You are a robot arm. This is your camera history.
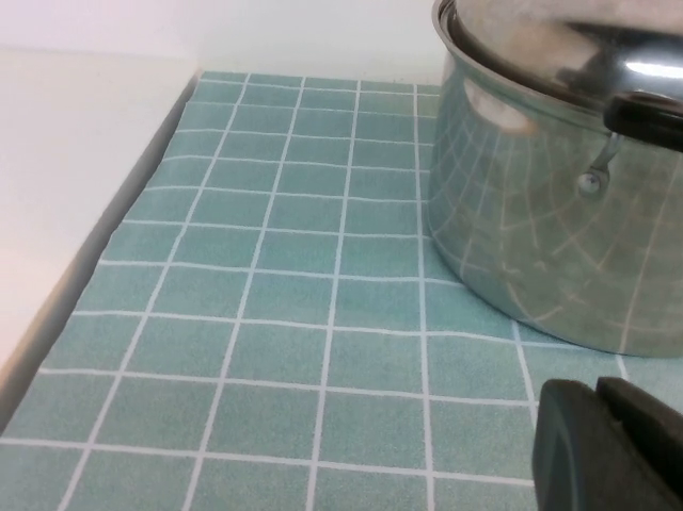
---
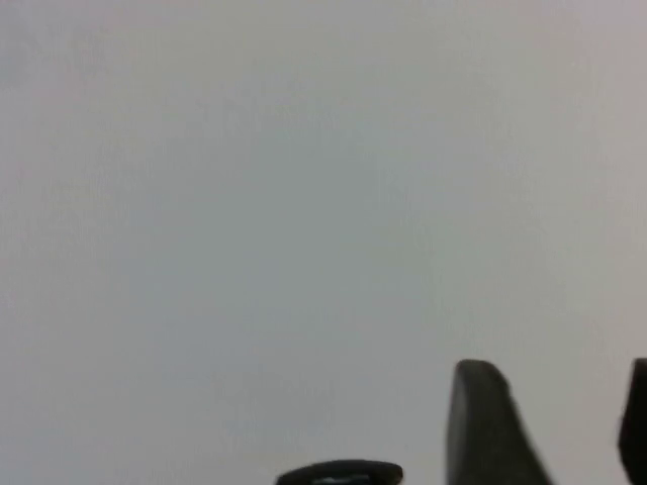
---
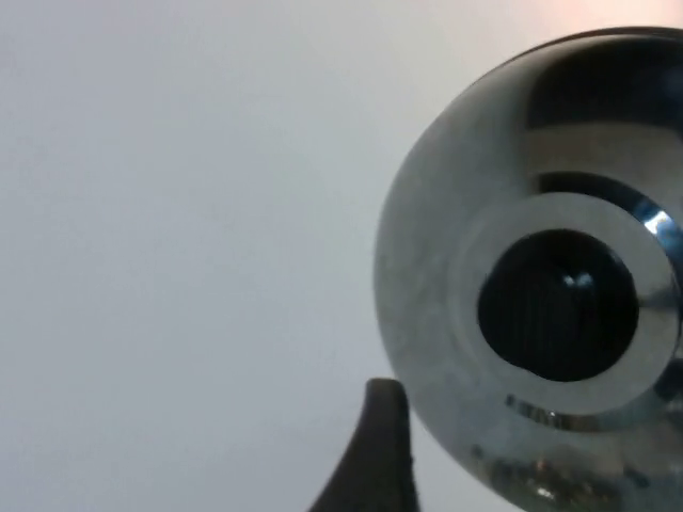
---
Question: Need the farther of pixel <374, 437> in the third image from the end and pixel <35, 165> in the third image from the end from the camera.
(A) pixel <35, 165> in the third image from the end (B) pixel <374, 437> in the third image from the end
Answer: A

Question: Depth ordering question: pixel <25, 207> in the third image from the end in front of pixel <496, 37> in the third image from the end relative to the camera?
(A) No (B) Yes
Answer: A

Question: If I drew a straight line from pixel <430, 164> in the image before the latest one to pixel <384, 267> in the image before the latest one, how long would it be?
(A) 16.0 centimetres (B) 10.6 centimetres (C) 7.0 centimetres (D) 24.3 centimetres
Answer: C

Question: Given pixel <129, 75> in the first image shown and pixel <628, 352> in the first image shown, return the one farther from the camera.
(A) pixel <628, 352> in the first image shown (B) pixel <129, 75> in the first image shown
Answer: B

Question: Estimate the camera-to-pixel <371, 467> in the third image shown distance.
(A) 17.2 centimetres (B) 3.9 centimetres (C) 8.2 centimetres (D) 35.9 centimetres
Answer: C

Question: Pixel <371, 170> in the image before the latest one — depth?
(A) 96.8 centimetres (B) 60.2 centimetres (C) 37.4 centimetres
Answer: C

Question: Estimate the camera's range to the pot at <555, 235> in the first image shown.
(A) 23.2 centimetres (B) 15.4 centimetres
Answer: A

